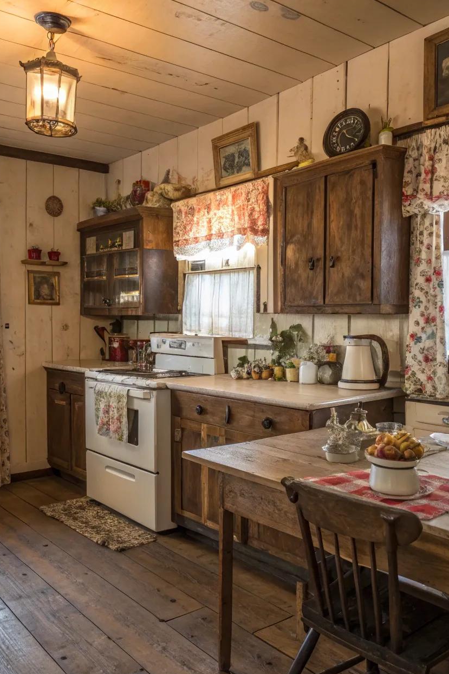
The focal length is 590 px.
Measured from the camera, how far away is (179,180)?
451 cm

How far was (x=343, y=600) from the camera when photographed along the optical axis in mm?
1496

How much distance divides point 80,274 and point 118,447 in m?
2.03

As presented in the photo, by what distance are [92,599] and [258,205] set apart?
2446 millimetres

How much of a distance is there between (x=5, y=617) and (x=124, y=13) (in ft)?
9.04

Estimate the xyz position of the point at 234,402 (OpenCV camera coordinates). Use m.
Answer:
(0.05, 0.35, 3.08)

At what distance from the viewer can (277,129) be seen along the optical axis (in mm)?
3693

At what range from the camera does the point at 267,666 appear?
213 cm

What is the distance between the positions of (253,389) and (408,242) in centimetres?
108

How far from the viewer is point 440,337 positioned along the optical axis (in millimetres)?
2821

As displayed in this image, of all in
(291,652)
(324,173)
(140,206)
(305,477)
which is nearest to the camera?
(305,477)

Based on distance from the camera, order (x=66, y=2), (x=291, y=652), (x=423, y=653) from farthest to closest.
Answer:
(x=66, y=2) > (x=291, y=652) > (x=423, y=653)

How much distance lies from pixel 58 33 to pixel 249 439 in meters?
2.20

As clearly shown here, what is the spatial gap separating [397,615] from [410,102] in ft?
8.11

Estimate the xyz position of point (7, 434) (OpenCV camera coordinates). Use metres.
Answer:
(-1.75, 0.79, 4.69)

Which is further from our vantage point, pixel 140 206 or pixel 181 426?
pixel 140 206

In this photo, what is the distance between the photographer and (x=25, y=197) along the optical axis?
488 centimetres

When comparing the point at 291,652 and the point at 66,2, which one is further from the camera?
the point at 66,2

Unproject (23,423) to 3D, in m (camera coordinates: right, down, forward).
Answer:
(-1.68, 0.73, 4.85)

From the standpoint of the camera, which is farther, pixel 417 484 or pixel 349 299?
pixel 349 299

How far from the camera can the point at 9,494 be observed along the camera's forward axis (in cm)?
438

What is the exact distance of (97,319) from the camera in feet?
17.5

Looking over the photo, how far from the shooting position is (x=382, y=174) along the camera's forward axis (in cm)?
286
